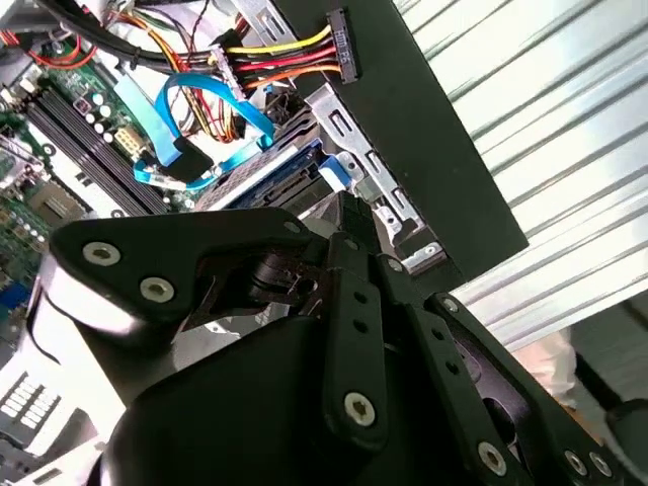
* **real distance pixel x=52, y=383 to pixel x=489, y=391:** 10.2 cm
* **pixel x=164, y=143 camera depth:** 13.9 cm
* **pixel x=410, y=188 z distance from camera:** 18.1 cm
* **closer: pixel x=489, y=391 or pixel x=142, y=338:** Pixel x=142, y=338
